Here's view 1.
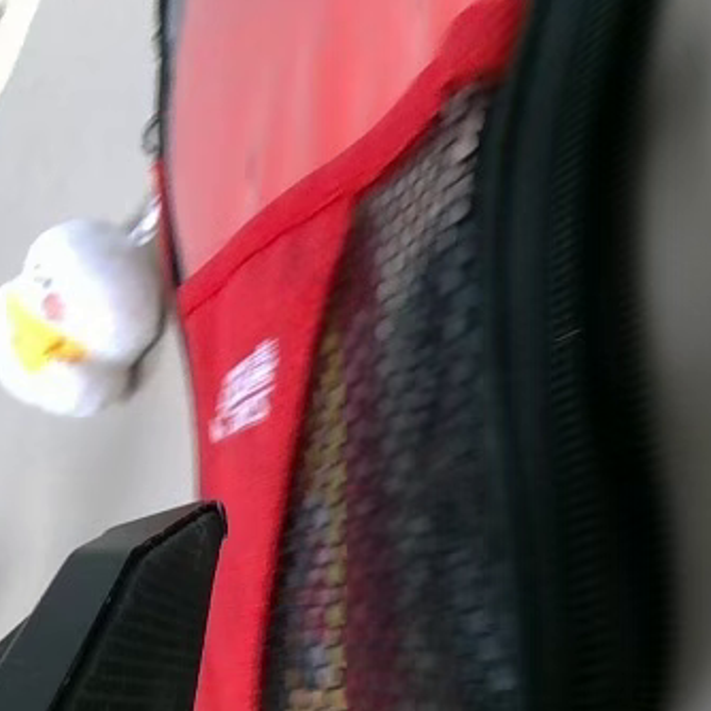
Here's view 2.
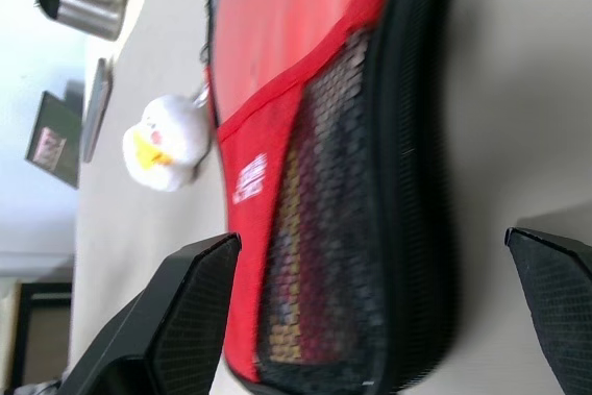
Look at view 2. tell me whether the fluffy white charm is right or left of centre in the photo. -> left
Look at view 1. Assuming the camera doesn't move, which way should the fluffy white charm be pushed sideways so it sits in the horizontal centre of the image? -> right
